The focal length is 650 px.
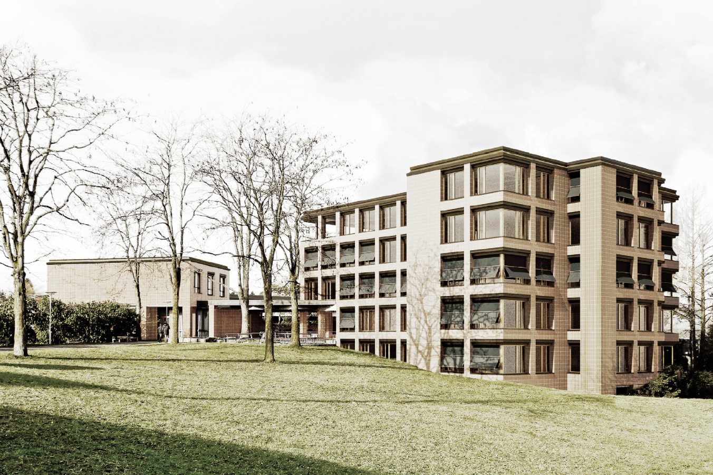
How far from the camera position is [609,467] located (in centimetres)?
1966

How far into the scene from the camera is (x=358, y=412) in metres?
23.6

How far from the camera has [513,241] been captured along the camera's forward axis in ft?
148

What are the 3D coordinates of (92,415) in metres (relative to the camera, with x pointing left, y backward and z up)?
(7.26, -17.84, -4.89)

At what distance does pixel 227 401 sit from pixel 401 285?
40.1 metres

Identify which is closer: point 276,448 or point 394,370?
point 276,448

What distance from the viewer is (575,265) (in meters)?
48.5

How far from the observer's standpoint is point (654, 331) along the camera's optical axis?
169 feet

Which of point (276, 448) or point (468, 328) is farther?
point (468, 328)

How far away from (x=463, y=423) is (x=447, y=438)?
9.89ft

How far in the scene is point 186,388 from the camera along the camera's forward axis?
24.2m

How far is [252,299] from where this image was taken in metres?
71.6

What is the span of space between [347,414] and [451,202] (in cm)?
2730

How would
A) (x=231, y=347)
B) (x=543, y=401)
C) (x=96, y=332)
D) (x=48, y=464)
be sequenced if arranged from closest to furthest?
(x=48, y=464) → (x=543, y=401) → (x=231, y=347) → (x=96, y=332)

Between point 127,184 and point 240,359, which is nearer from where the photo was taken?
point 127,184

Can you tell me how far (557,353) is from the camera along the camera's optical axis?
47.2 m

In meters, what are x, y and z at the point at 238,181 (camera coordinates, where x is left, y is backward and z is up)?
(6.26, -34.38, 2.97)

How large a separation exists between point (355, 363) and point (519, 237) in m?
15.5

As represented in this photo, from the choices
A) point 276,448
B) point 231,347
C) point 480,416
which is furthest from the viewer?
point 231,347

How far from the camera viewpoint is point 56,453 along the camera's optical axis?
45.7 feet

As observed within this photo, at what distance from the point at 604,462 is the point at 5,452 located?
54.9 feet

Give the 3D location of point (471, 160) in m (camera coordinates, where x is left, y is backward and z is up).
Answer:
(-8.25, -46.53, 5.53)

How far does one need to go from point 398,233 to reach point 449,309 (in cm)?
1693
